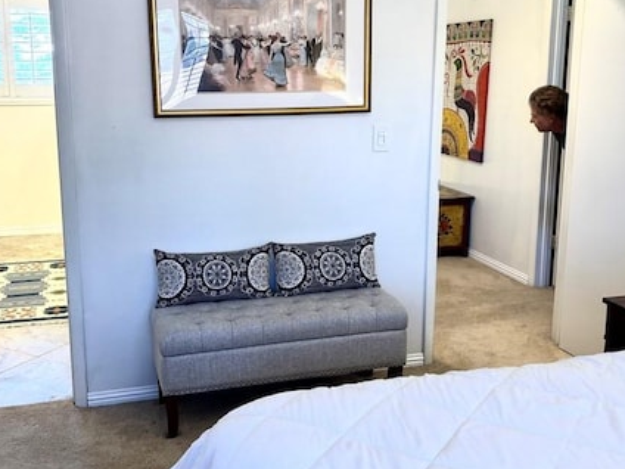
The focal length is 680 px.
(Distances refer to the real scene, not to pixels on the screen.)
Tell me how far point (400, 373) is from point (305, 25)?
1.62 meters

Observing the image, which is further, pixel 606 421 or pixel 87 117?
pixel 87 117

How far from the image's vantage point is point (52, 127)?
5.96m

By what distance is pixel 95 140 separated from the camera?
9.22ft

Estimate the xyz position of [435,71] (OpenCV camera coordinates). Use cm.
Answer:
(58, -77, 319)

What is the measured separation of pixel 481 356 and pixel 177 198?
1778 millimetres

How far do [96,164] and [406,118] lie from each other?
4.70 ft

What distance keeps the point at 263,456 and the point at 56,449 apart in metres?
1.59

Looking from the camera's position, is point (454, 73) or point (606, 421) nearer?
point (606, 421)

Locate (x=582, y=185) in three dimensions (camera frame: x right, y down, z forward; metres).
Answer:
(1.36, -0.25, 3.46)

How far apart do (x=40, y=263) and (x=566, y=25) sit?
13.8 feet

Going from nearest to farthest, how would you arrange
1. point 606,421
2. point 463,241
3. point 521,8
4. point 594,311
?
point 606,421 → point 594,311 → point 521,8 → point 463,241

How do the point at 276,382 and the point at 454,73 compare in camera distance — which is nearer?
the point at 276,382

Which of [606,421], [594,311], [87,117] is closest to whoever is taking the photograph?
[606,421]

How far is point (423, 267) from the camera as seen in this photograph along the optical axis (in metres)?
3.42

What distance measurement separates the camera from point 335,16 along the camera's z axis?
3.00m

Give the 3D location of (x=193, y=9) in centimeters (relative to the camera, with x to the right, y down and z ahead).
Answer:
(-50, -95, 280)

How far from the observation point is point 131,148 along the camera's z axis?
2.86 m

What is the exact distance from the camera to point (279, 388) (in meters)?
3.20

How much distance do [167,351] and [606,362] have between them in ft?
5.17

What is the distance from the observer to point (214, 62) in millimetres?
2887

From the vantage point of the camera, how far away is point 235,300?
2993 mm
